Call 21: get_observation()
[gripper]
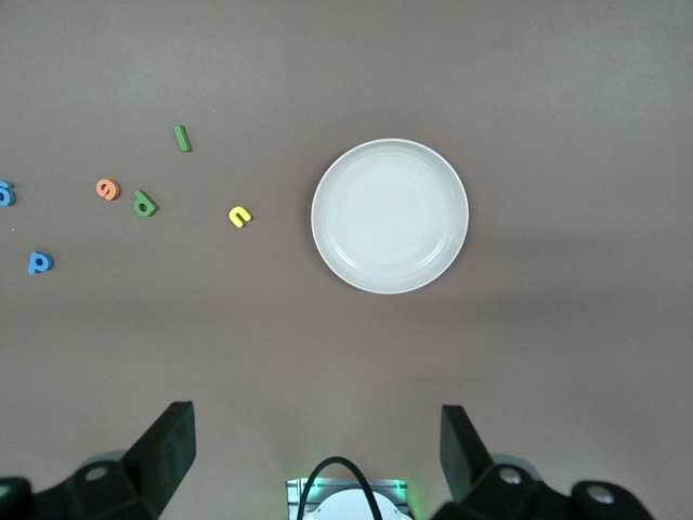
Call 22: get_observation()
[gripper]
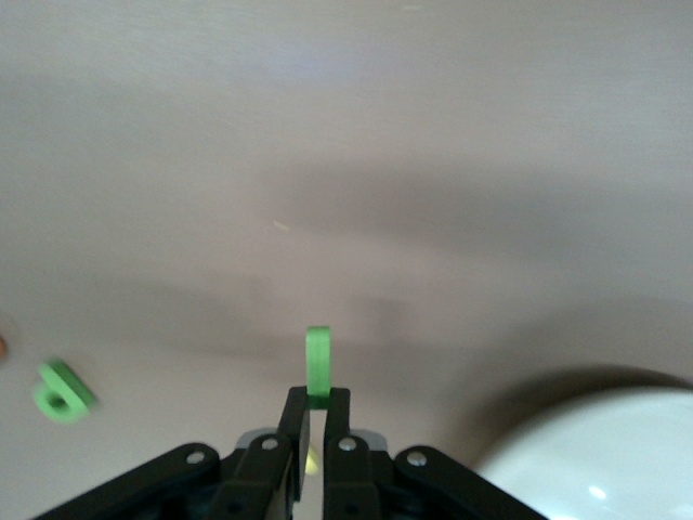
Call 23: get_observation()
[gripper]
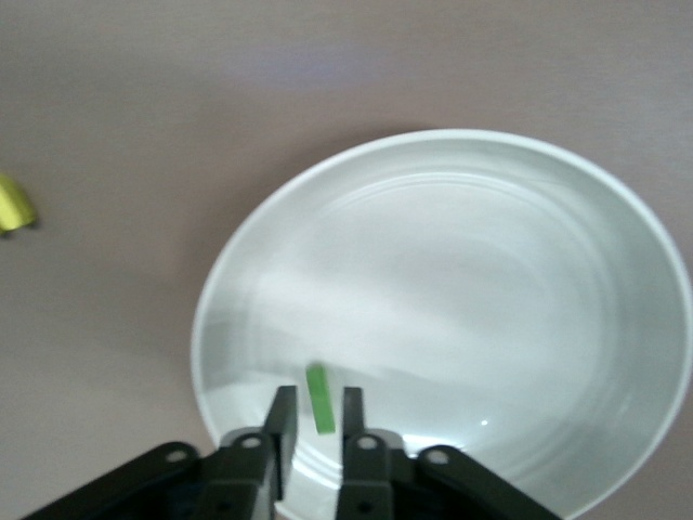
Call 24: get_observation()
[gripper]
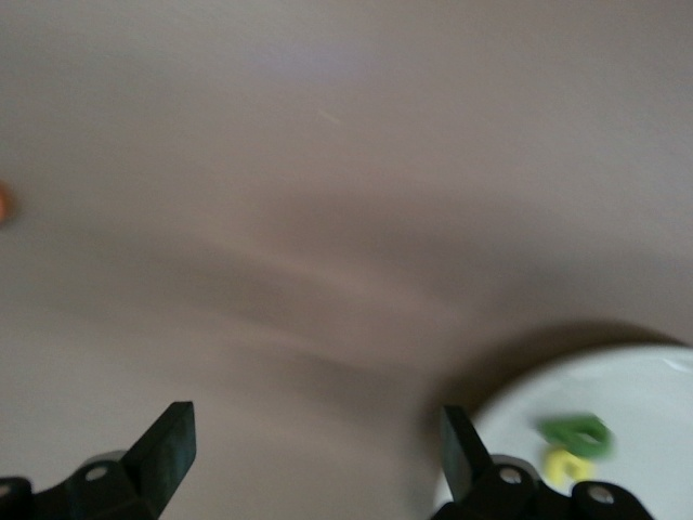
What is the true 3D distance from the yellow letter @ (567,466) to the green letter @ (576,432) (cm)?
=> 2.4 centimetres
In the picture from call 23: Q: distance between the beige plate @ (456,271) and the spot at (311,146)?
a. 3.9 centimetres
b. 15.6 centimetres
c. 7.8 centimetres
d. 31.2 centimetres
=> c
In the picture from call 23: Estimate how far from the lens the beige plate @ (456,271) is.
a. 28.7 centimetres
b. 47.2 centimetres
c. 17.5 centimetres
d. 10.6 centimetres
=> c
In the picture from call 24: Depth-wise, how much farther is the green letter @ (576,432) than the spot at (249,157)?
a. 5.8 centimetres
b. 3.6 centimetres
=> b
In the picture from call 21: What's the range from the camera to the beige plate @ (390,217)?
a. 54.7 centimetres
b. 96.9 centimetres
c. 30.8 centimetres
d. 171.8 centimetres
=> a
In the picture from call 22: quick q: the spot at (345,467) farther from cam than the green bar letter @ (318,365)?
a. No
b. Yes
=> a
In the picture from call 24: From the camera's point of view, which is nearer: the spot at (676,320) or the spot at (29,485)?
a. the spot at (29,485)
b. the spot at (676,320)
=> a
